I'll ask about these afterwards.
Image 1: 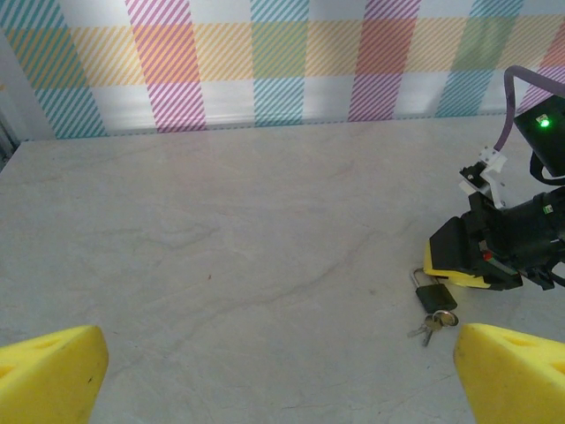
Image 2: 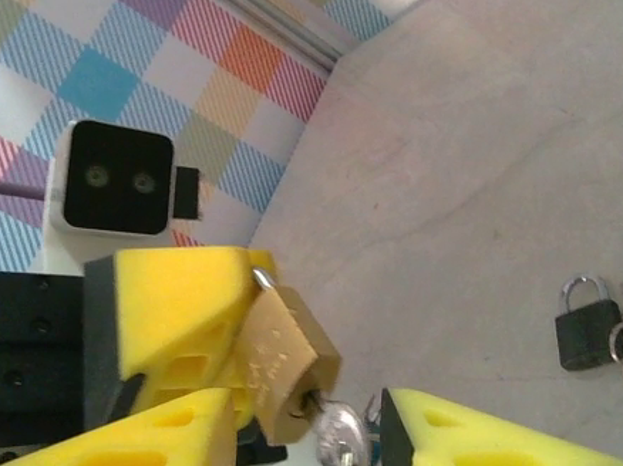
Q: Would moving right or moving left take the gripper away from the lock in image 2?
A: Left.
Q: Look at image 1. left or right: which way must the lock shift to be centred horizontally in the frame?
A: Left.
